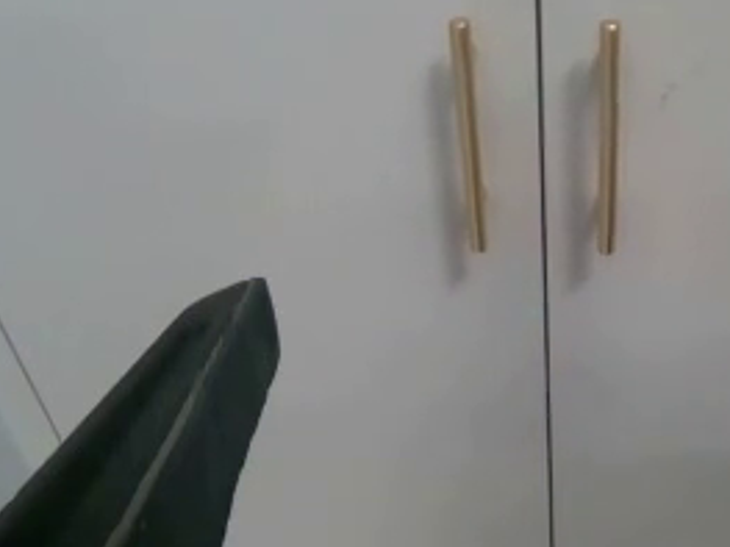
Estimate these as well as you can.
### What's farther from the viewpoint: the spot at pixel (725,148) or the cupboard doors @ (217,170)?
cupboard doors @ (217,170)

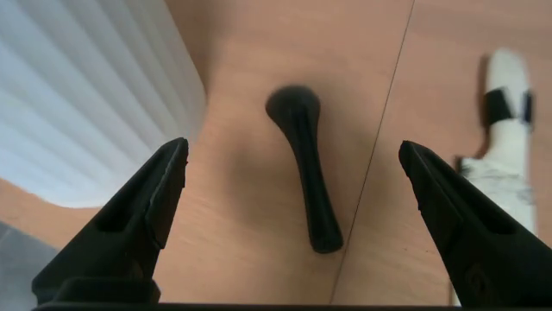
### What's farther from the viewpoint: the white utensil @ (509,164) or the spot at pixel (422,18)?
spot at pixel (422,18)

